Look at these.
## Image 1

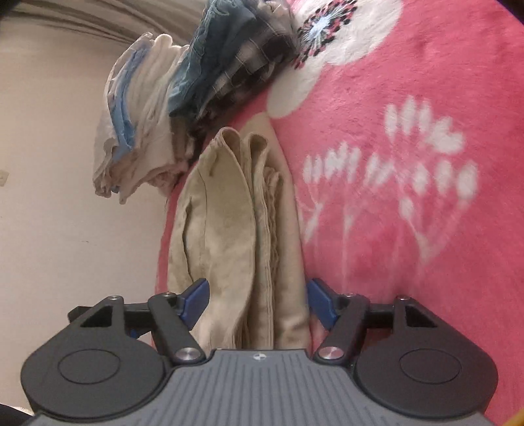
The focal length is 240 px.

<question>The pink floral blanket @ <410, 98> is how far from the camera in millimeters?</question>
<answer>112 mm.</answer>
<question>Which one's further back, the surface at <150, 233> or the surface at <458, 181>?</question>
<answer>The surface at <150, 233>.</answer>
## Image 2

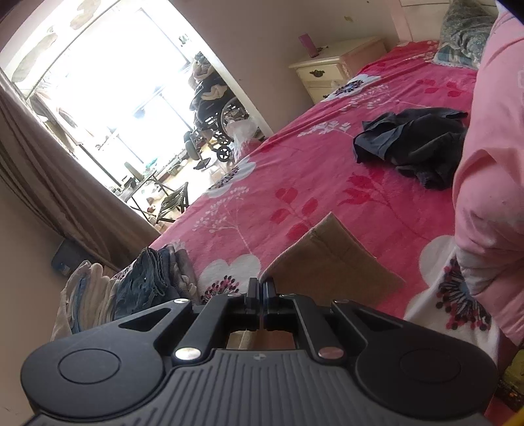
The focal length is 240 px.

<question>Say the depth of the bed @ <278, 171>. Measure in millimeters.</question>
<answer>699 mm.</answer>
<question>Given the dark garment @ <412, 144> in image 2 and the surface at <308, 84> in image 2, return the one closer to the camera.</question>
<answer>The dark garment @ <412, 144> in image 2.</answer>
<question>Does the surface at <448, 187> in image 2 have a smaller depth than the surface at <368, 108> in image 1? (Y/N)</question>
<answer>N.</answer>
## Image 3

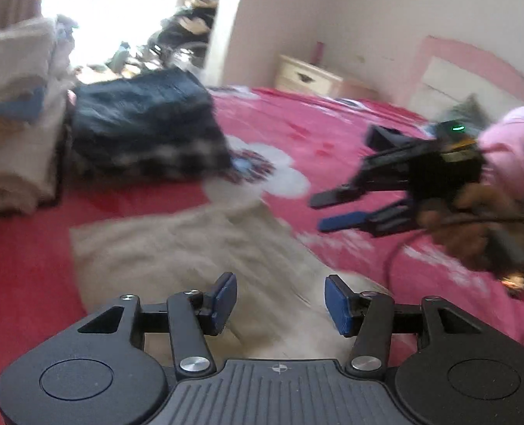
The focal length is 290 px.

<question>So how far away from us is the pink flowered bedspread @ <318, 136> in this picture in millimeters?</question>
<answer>718 mm.</answer>
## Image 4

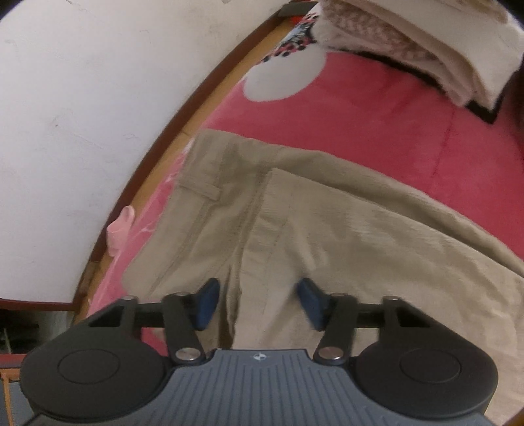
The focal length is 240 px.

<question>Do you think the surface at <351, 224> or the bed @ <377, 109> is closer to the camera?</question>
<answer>The surface at <351, 224>.</answer>
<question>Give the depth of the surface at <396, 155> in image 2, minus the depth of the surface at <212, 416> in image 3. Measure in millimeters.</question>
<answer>356 mm.</answer>
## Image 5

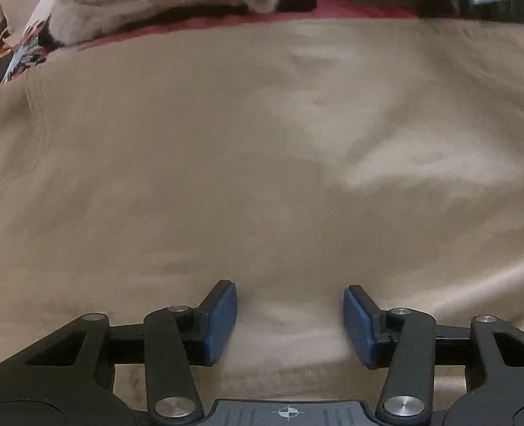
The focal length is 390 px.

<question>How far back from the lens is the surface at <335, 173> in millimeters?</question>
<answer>175 mm.</answer>
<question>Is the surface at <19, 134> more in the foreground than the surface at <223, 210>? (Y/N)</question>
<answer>N.</answer>
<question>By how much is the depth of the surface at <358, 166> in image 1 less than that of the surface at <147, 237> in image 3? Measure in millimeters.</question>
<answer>117 mm.</answer>
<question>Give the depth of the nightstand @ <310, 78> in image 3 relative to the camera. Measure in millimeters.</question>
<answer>1595 mm.</answer>
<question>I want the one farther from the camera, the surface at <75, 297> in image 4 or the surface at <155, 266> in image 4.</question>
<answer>The surface at <75, 297> in image 4.</answer>
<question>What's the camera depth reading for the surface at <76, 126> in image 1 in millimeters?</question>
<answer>1051 mm.</answer>
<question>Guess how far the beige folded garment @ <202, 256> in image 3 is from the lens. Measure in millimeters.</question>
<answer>255 mm.</answer>
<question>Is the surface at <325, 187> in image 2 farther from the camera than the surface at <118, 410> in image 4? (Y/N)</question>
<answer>Y.</answer>
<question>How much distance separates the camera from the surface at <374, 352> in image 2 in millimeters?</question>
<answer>51 mm.</answer>
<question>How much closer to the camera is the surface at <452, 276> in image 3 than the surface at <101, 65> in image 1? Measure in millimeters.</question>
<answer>810 mm.</answer>
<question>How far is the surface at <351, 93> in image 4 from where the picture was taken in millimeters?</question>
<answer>195 mm.</answer>
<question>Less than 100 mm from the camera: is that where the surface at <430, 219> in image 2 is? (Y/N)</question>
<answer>N.</answer>
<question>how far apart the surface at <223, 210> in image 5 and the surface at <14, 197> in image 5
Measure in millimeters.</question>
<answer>109 mm.</answer>
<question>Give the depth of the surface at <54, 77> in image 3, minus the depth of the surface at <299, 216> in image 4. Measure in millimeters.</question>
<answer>155 mm.</answer>
